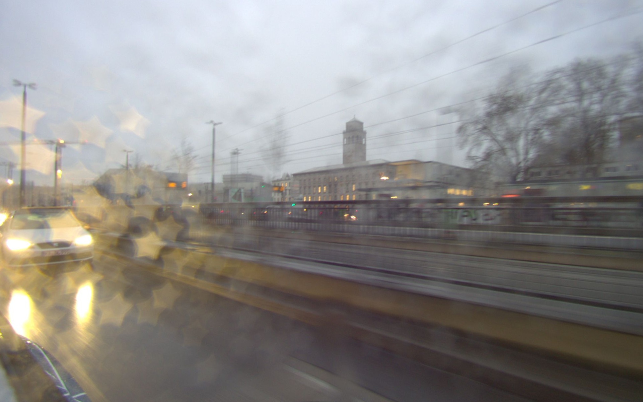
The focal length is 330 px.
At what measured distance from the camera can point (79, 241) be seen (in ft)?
30.4

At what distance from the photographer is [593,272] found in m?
7.05

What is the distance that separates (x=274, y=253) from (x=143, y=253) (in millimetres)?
5897

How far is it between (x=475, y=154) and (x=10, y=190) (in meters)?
57.7

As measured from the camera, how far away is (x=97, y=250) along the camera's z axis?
35.7ft

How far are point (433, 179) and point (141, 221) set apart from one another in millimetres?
44070

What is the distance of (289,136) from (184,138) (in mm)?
11041

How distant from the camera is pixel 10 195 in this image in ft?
27.2

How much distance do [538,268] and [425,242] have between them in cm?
287

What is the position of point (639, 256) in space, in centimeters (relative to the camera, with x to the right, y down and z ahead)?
(731, 125, 757)

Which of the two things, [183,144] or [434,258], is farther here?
[183,144]

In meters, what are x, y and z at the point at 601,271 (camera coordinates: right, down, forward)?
(5.93, 1.45, 6.95)

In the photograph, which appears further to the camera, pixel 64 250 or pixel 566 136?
pixel 566 136

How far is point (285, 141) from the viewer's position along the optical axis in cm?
1607

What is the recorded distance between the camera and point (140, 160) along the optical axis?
3055 cm

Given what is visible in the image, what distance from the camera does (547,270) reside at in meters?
7.59

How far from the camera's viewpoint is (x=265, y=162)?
55.2ft

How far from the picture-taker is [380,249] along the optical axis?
10.7 m

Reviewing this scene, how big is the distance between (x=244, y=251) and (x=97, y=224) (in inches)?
238

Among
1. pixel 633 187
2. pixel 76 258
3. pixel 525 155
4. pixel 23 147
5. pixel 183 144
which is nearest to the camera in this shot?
pixel 76 258

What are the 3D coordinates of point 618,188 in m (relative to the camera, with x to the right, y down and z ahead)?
(16.83, -0.61, 18.63)

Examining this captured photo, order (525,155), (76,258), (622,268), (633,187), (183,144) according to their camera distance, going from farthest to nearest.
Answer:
(525,155), (183,144), (633,187), (76,258), (622,268)

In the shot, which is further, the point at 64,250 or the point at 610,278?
the point at 64,250
